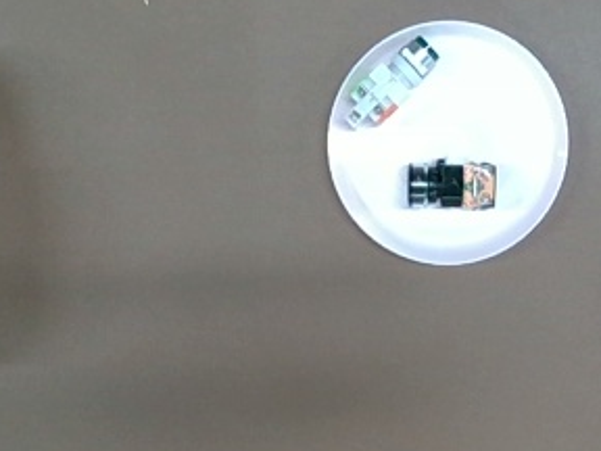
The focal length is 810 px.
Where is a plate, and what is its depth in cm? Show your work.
Location: (487, 103)
Edges: (447, 21), (447, 264)
Size in the image = 264 − 21 = 243 px
True size ≈ 18.5 cm
Distance from the camera = focal length × true size ÷ size in the image = 810 × 18.5 ÷ 243 = 61.7 cm
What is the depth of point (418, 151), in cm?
63.5
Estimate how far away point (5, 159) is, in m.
0.65
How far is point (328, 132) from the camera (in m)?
0.62
